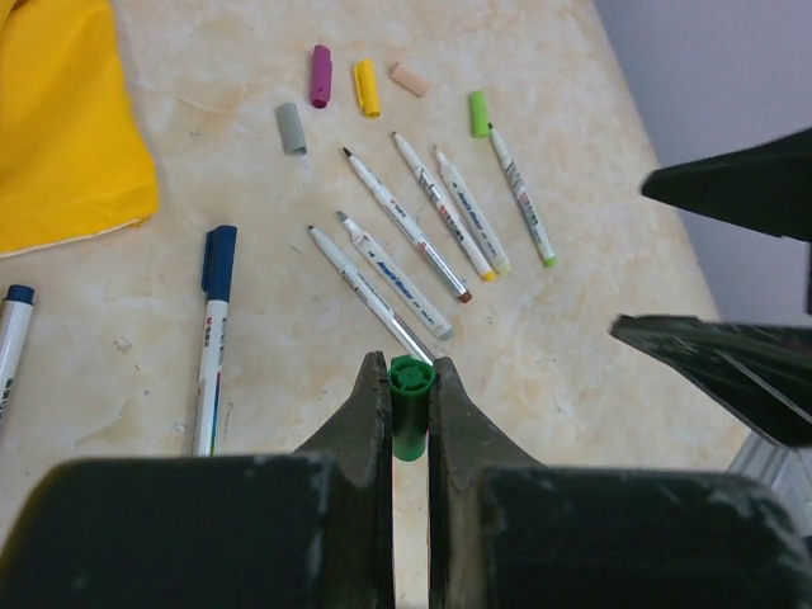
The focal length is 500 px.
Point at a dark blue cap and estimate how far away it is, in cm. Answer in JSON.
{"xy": [221, 240], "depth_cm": 25.8}
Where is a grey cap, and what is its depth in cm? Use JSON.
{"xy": [288, 121], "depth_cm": 30.2}
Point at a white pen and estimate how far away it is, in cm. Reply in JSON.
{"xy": [509, 165], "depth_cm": 42.3}
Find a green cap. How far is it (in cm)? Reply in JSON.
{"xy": [480, 117], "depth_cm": 41.3}
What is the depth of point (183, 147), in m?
0.267
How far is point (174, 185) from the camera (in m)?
0.260
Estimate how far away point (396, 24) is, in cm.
39.1
